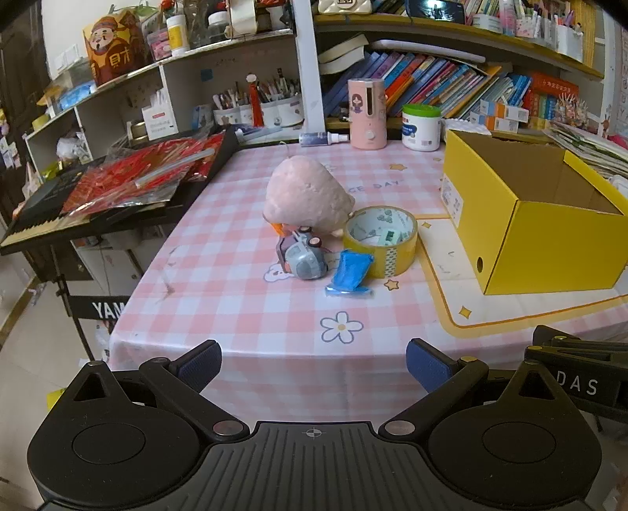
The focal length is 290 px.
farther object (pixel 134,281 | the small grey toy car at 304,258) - pixel 134,281
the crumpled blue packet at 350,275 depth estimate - 0.292 m
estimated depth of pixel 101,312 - 0.916 m
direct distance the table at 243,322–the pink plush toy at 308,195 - 0.146 m
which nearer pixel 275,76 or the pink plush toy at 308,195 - the pink plush toy at 308,195
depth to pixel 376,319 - 0.279 m
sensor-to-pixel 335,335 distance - 0.270 m
